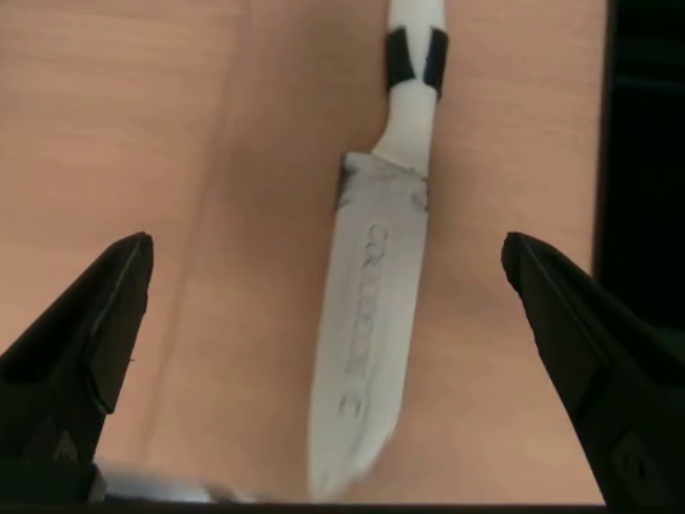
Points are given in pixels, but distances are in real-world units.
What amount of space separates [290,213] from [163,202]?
6.8cm

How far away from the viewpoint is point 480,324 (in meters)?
0.225

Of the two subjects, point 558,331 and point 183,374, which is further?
point 183,374

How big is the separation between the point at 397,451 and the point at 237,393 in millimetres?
78

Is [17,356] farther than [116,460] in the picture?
No

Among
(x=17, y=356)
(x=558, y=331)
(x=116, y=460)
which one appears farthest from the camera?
(x=116, y=460)

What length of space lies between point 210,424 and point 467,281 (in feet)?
0.458

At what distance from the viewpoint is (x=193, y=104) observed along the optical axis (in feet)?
0.820

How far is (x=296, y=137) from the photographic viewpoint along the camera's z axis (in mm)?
246

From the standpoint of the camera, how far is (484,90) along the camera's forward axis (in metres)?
0.252

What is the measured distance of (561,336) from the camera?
4.21 inches

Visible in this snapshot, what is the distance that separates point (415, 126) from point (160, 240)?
142mm

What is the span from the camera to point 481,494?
21.0 cm

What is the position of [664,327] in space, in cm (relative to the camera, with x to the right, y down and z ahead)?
(14.6, 3.2, 22.6)

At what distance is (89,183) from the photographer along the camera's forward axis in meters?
0.239

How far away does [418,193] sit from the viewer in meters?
0.231

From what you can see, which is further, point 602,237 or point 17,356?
point 602,237

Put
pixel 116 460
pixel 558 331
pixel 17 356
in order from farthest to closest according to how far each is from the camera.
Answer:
pixel 116 460, pixel 558 331, pixel 17 356

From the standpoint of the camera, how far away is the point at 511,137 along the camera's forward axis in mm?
246

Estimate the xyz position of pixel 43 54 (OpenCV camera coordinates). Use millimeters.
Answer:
(-177, -120, 257)

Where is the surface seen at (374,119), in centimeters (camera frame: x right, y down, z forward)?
(1.6, -7.3, 24.8)

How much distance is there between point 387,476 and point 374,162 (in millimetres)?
146
